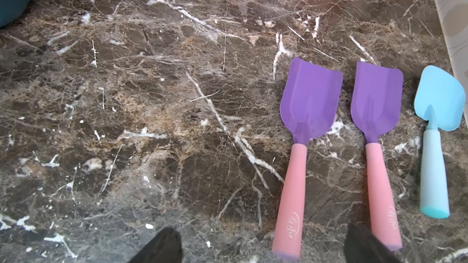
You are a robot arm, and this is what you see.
1. Distance from the jaw tips to the light blue shovel at pixel (x=440, y=93) along the approach axis in meters?
0.217 m
2. How far must the jaws travel forward to reach the level of the purple shovel at pixel (x=312, y=92) in meters?
0.179 m
3. left or right of the jaws: the purple shovel at pixel (x=312, y=92)
right
4. Is the light blue shovel at pixel (x=440, y=93) leftward or rightward of the gripper?
right
